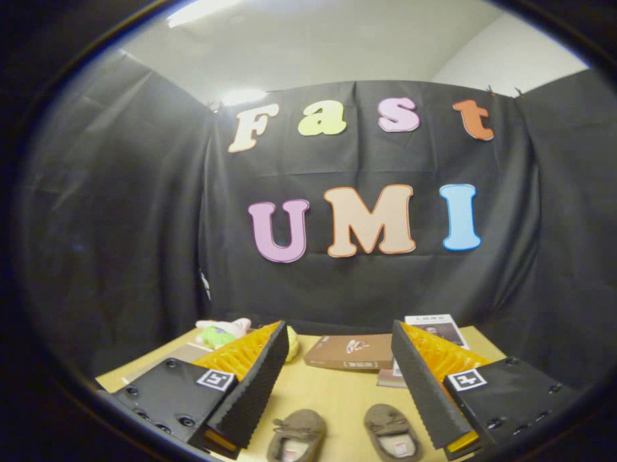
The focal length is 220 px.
the pale wooden table at (343, 399)/the point at (221, 370) closer to camera: The point at (221, 370).
the point at (384, 171)/the point at (383, 396) closer to camera: The point at (383, 396).
the point at (255, 254)/the point at (348, 198) closer to camera: The point at (348, 198).
the point at (533, 291) distance from lens: 21.6 inches.
lens-to-point at (464, 226) distance: 29.2 inches.
